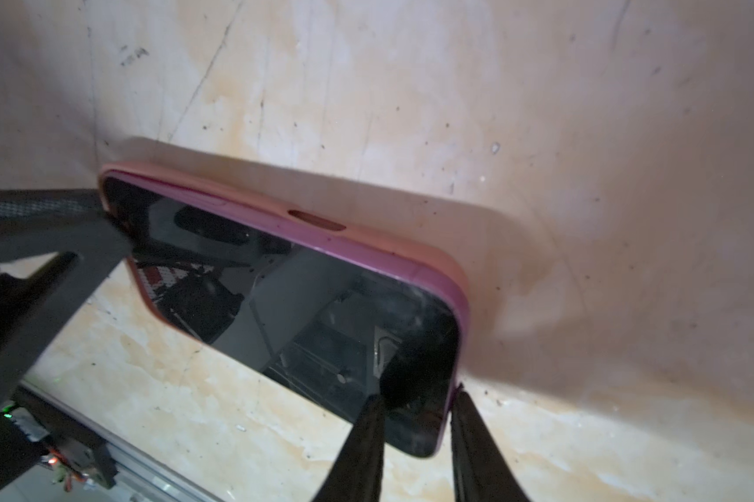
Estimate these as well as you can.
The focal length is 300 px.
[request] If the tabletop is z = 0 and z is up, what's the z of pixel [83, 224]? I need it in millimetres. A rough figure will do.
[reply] Its height is 25 mm.
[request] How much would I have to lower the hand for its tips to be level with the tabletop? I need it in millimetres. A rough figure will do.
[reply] The tips are 19 mm up.
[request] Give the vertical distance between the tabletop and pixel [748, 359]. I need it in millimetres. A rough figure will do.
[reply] Its height is 0 mm.
